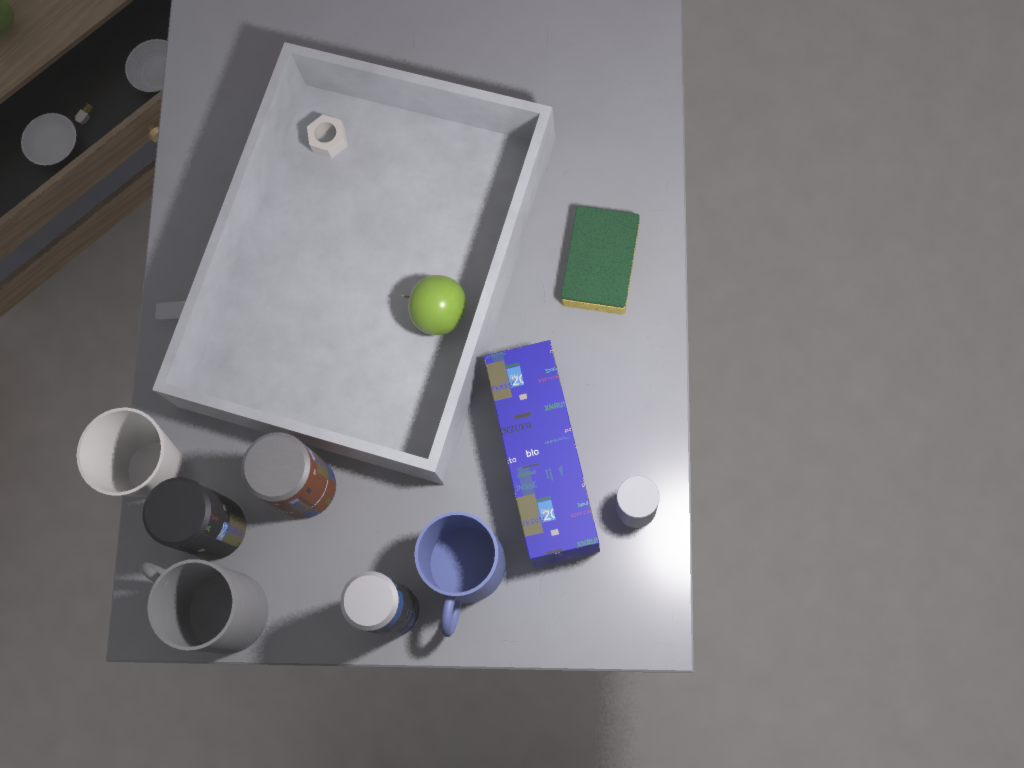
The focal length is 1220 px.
What distance is the can near (193, 519) from the camera at, in m? Roughly is fine.
Answer:
In camera coordinates, the can near (193, 519) has a depth of 1.1 metres.
What distance is the mug near (205, 607) from the camera at, in m? Roughly is fine.
Answer:
In camera coordinates, the mug near (205, 607) has a depth of 1.2 metres.
What distance is the sponge near (600, 260) from the camera at, in m? Roughly is fine.
Answer:
In camera coordinates, the sponge near (600, 260) has a depth of 1.3 metres.
